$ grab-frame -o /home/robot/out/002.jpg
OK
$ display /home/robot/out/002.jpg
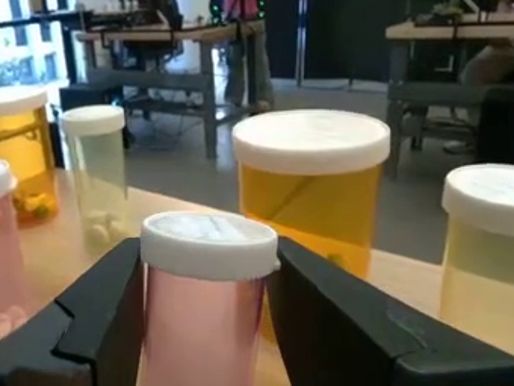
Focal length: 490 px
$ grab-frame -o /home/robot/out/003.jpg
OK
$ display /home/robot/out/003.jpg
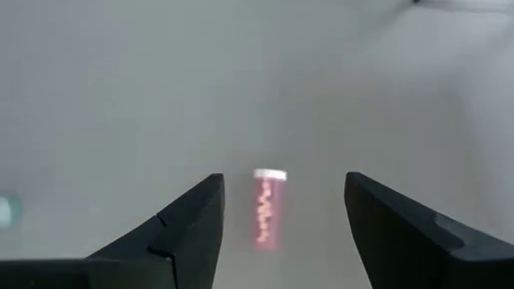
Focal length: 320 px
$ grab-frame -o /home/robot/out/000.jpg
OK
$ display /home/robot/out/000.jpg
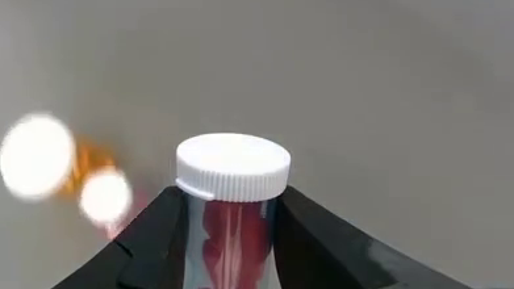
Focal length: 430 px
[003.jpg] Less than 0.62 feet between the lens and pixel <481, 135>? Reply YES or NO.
NO

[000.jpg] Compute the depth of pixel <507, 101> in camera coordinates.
0.9 feet

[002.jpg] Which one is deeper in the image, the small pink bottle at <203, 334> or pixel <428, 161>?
Pixel <428, 161>

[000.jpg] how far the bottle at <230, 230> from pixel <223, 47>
0.7 feet

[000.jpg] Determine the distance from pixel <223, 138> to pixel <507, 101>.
0.7 feet

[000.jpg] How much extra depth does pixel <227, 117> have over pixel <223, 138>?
0.6 feet

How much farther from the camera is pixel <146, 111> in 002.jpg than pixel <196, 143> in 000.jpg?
11.6 feet

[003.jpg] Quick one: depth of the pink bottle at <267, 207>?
0.9 feet

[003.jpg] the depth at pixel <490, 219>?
1.0 feet

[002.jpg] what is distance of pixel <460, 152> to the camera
10.3 feet

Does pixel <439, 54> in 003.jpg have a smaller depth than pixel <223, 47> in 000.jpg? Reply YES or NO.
NO

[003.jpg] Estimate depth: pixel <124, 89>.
0.9 feet

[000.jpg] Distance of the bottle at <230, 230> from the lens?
0.3 feet

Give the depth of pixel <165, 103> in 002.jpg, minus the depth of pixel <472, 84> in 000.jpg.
10.0 feet

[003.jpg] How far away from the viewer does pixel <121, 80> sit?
0.9 feet

